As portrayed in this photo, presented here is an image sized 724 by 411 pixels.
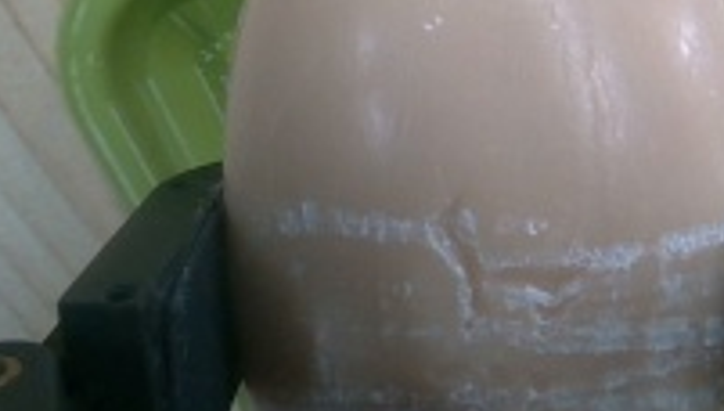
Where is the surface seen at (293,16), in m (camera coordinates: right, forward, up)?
(-0.006, 0.076, 0.018)

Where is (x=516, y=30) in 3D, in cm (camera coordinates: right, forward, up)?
(1.4, 6.9, 1.6)

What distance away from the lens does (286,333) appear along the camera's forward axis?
0.269 feet

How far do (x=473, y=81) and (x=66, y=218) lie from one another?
112 mm

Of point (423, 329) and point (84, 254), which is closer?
point (423, 329)

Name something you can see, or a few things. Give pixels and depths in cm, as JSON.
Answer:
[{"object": "green soap dish", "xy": [145, 52], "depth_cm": 13.8}, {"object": "tan oval soap bar", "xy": [488, 232], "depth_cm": 7.2}]

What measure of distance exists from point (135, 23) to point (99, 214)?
4.6 centimetres

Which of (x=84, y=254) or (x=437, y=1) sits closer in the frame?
(x=437, y=1)

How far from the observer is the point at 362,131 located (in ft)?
0.238

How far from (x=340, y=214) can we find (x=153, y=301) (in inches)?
0.72

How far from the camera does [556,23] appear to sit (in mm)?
69

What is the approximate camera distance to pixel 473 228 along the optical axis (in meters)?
0.072

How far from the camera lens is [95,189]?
158 millimetres

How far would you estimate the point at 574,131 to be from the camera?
70 millimetres

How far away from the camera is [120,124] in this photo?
0.121m

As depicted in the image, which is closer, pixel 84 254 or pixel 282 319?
pixel 282 319

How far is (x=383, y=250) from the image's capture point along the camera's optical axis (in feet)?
0.244

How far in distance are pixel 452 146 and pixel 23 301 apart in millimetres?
119
